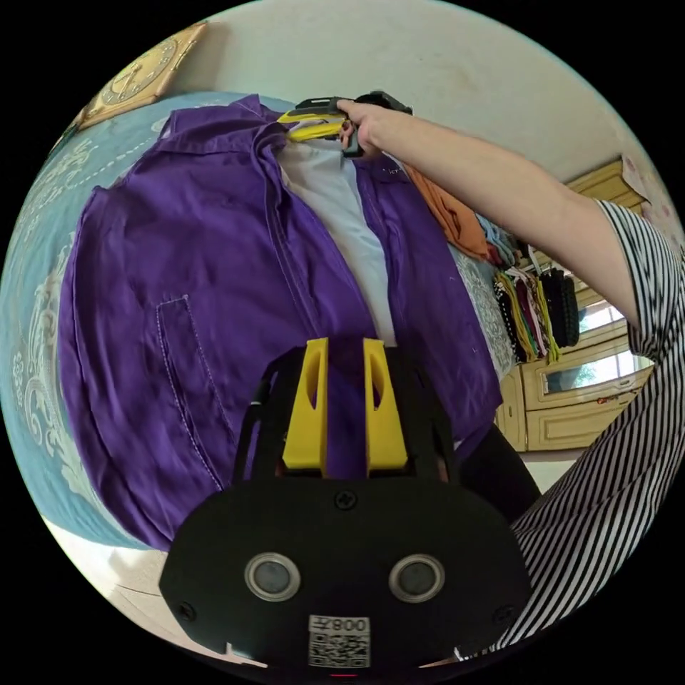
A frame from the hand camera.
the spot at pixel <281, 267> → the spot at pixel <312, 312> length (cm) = 6
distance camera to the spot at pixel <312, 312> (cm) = 20
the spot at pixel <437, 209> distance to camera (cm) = 48
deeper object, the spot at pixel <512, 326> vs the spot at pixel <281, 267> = spot at pixel <512, 326>
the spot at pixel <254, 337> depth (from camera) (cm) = 17
